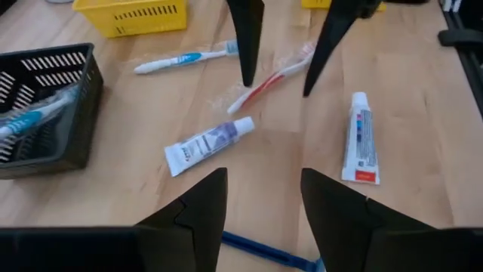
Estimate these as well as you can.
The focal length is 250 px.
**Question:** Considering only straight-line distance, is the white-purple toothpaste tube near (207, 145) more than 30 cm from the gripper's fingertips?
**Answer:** no

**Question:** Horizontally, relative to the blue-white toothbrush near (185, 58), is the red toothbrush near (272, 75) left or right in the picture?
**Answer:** right

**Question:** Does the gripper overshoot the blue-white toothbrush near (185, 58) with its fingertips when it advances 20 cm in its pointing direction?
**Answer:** no

